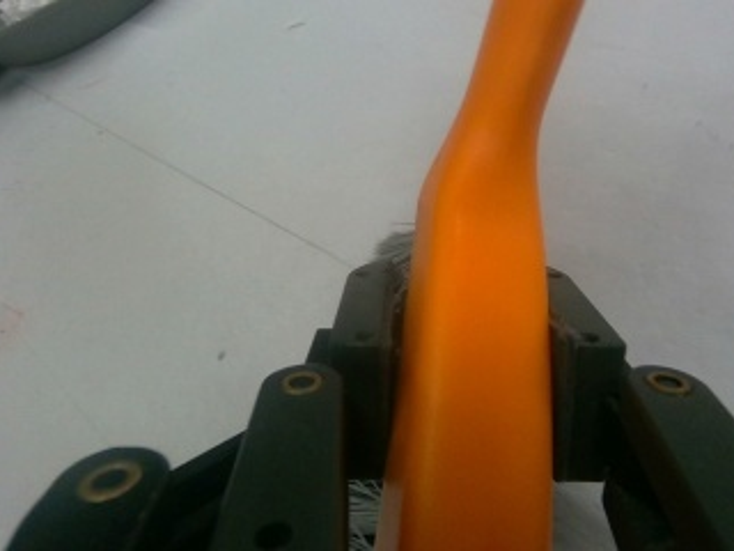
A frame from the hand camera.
Tell me how far into the scene the spot at (79, 338) sits, measured from the camera. [m] Format: JSON
Answer: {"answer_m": 0.201}
The spot at (622, 148) from the spot at (503, 483), distance? [m] Format: JSON
Answer: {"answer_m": 0.120}
Could you figure out which of the spot at (168, 95) and the spot at (503, 483) is farther away? Format: JSON
Answer: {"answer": "spot at (168, 95)"}
I need to know: is the spot at (388, 398) over 0.05 m from the camera? Format: JSON
Answer: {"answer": true}
Between the spot at (622, 148) and the spot at (485, 483), which is further from where the shot was taken? Format: JSON
Answer: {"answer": "spot at (622, 148)"}
